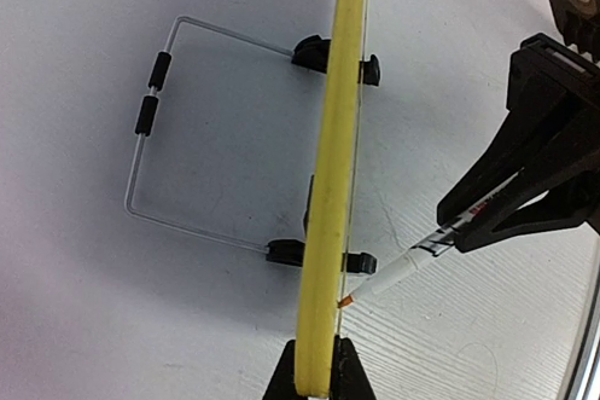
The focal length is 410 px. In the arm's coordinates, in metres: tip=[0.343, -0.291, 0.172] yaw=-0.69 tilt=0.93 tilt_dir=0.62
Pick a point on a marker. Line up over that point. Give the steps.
Marker: pixel (438, 242)
Spot straight below the gripper: (237, 332)
Error right in the picture ≈ 0.063 m
Error up in the picture ≈ 0.039 m
Picture right, in the arm's axes = (cos(yaw), sin(yaw)) = (cos(-0.69), sin(-0.69)) = (0.771, -0.637)
Picture up, in the arm's axes = (-sin(yaw), cos(yaw)) = (0.637, 0.771)
Move = error right × picture right + error up × picture up = 0.063 × (0.771, -0.637) + 0.039 × (0.637, 0.771) = (0.073, -0.010) m
Goal = tip + move = (0.343, -0.291) + (0.073, -0.010) = (0.416, -0.301) m
Length of the move = √(0.073² + (-0.010)²) = 0.074 m
Lined up already (within 0.02 m)? 0.074 ≥ 0.02, so no
